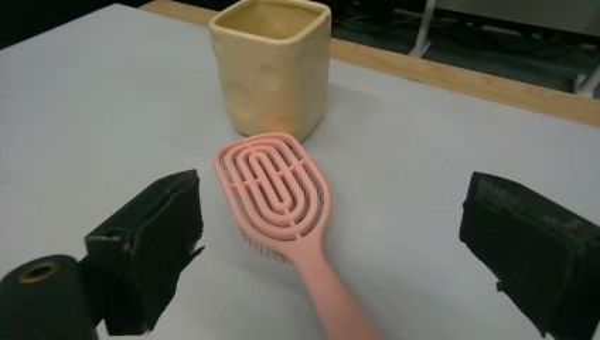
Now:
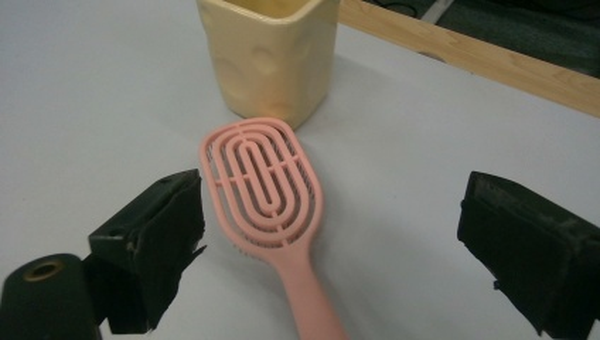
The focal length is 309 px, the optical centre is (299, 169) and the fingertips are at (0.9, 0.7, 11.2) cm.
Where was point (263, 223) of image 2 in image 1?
[277, 219]
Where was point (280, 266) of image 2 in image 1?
[296, 256]
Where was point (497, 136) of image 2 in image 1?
[483, 142]
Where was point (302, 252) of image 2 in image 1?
[315, 244]
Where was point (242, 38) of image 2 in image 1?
[250, 60]
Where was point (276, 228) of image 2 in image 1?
[289, 223]
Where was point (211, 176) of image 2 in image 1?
[226, 181]
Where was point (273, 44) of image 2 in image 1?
[278, 62]
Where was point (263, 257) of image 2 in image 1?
[278, 249]
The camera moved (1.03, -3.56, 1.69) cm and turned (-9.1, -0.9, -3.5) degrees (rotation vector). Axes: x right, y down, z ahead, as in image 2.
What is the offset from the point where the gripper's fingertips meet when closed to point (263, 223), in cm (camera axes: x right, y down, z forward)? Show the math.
Match in image 1: (277, 219)
Lens distortion: small
Without the rotation = (277, 219) rotated by (9.1, 0.9, 3.5) degrees = (281, 168)
Parallax in y = 168 - 223 = -55 px
Pixels from centre = 168 - 169 = -1 px
Depth = (focal length * move down - pixels from centre * move ahead) / parallax = (309 * (-3.56) - (-1) * 1.69) / (-55) = (-1100.04 - (-1.69)) / (-55) = -1098.35 / (-55) = 20.0 cm
Right of the camera = (x - centre x) * depth / focal length = (263 - 299) * 20.0 / 309 = -2.3 cm
Down from the camera = (y - centre y) * depth / focal length = (223 - 169) * 20.0 / 309 = 3.5 cm
Offset = (right, down, depth) - fingertips = (-2.3, 3.5, 20.0) - (0.9, 0.7, 11.2) = (-3.2, 2.8, 8.8) cm
Is that point where the fingertips would close? no
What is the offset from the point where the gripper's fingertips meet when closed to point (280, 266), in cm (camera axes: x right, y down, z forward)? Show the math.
Match in image 1: (296, 256)
Lens distortion: small
Without the rotation = (296, 256) rotated by (9.1, 0.9, 3.5) degrees = (297, 205)
Parallax in y = 205 - 266 = -61 px
Pixels from centre = 205 - 169 = 36 px
Depth = (focal length * move down - pixels from centre * move ahead) / parallax = (309 * (-3.56) - 36 * 1.69) / (-61) = (-1100.04 - 60.84) / (-61) = -1160.88 / (-61) = 19.0 cm
Right of the camera = (x - centre x) * depth / focal length = (280 - 299) * 19.0 / 309 = -1.2 cm
Down from the camera = (y - centre y) * depth / focal length = (266 - 169) * 19.0 / 309 = 6.0 cm
Offset = (right, down, depth) - fingertips = (-1.2, 6.0, 19.0) - (0.9, 0.7, 11.2) = (-2.1, 5.3, 7.8) cm
Is that point where the fingertips would close? no
